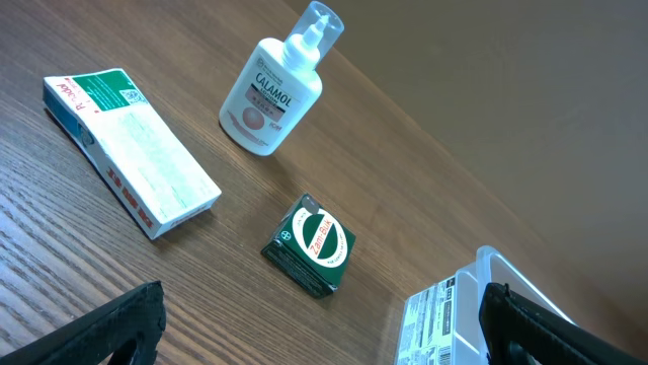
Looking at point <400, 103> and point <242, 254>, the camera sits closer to point <242, 254>.
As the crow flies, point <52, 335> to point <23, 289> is 13.9cm.
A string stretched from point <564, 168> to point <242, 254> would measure 60.9cm.
